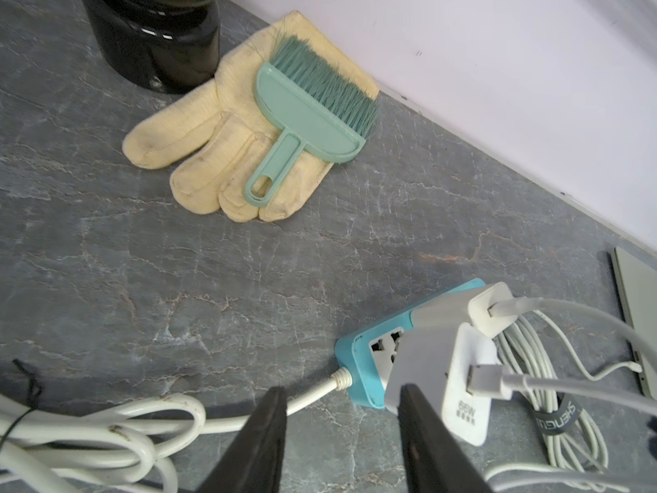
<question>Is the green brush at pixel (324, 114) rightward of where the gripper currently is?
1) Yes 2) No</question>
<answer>2</answer>
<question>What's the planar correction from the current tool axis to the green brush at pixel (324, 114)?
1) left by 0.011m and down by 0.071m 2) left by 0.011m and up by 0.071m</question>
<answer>2</answer>
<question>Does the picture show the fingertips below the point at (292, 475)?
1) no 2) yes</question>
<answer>1</answer>
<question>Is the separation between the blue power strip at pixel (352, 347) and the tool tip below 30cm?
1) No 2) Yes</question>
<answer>2</answer>
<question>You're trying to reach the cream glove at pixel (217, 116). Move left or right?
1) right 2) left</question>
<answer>2</answer>
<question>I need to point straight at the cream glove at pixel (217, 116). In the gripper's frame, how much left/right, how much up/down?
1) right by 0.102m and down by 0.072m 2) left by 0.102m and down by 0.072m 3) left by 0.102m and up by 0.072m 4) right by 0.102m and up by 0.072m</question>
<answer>3</answer>
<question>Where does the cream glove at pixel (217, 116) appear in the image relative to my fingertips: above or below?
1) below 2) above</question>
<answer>2</answer>
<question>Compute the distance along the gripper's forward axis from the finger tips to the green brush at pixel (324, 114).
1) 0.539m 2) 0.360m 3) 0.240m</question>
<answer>3</answer>
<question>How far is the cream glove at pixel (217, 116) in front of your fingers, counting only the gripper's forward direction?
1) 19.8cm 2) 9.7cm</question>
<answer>1</answer>
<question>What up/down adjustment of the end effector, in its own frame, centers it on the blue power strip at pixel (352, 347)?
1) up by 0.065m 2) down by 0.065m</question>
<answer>2</answer>
